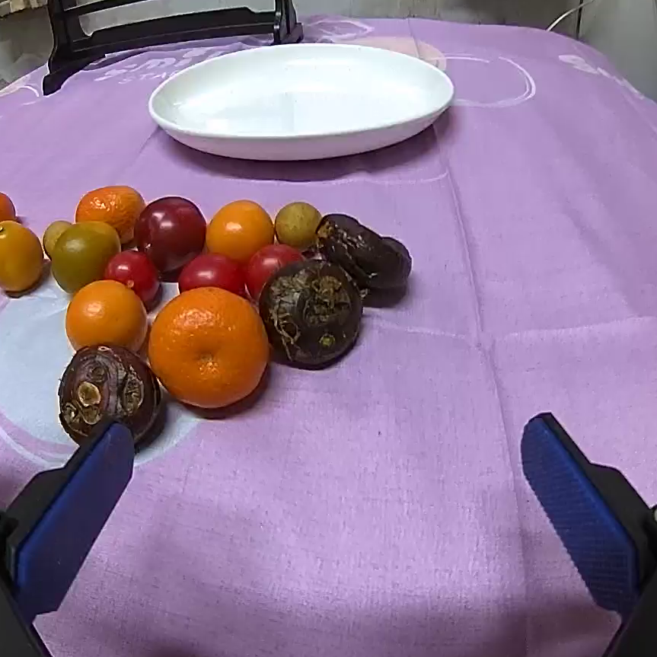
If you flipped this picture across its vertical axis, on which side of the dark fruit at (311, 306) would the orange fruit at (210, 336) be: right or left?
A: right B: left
A: right
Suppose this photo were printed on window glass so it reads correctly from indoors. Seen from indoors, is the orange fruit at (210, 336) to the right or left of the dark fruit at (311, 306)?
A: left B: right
A: left
